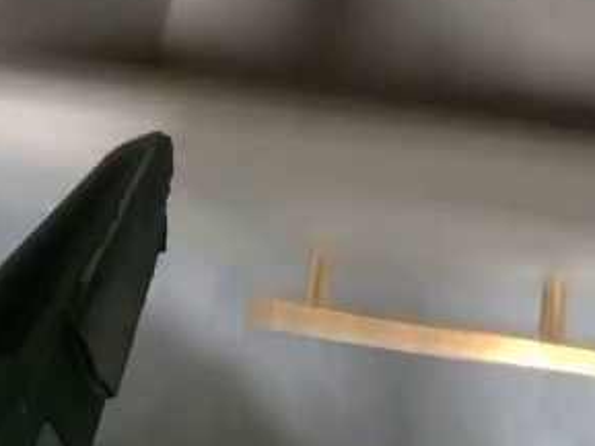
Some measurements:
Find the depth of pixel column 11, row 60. Along the camera's viewing axis, pixel column 11, row 60 is 26.1 cm out.
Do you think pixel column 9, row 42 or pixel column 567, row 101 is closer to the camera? Between pixel column 9, row 42 and pixel column 567, row 101, the one more in the foreground is pixel column 9, row 42.
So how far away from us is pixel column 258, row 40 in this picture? Along the camera's viewing axis, pixel column 258, row 40 is 39.0 cm out.
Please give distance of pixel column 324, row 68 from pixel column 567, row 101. Between pixel column 324, row 68 and pixel column 567, row 101, the distance is 13.9 cm.
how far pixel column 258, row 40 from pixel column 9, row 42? Taking depth into account, pixel column 258, row 40 and pixel column 9, row 42 are 16.1 cm apart.
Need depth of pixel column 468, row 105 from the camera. The depth at pixel column 468, row 105 is 36.8 cm.
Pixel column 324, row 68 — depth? Pixel column 324, row 68 is at a depth of 38.3 cm.
